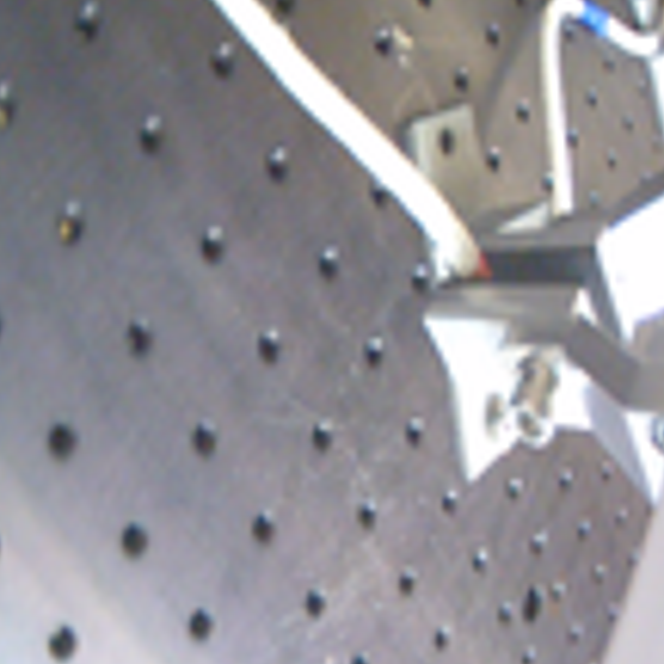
What is the distance between pixel [285, 494] and pixel [556, 501], measured point to point? Measure in m. Format: JSON -> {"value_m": 0.121}
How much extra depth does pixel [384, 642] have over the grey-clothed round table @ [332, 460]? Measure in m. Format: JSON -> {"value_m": null}
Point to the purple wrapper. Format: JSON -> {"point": null}
What's the distance from my viewpoint to pixel [150, 279]? Measure in m. Format: JSON -> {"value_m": 0.140}
